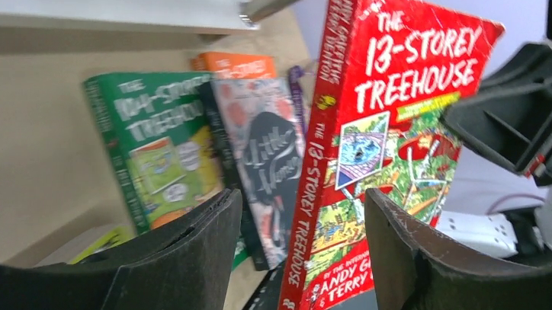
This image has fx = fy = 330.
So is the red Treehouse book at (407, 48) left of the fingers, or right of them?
Right.
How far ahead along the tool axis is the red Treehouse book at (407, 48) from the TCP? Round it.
7 cm.
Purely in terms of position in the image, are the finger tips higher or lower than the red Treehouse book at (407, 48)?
Lower.
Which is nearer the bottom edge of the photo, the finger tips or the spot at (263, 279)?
The spot at (263, 279).
